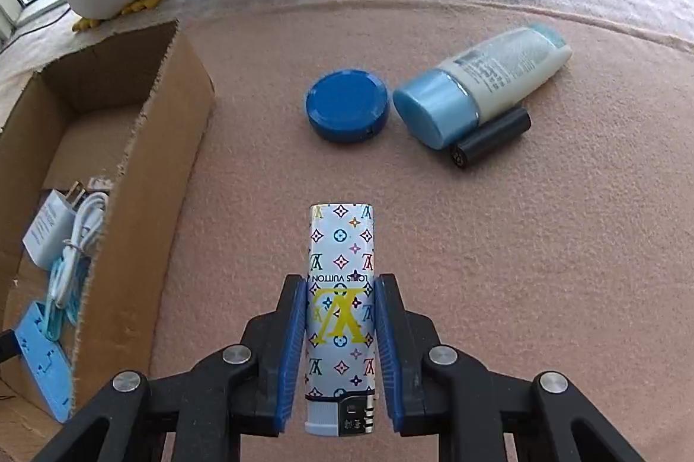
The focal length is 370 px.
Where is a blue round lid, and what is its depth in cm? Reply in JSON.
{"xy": [348, 104], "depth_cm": 20.6}
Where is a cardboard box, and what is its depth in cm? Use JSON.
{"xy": [118, 109], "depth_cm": 25.0}
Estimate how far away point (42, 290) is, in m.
0.186
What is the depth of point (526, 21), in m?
0.242
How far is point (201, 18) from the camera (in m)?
0.301
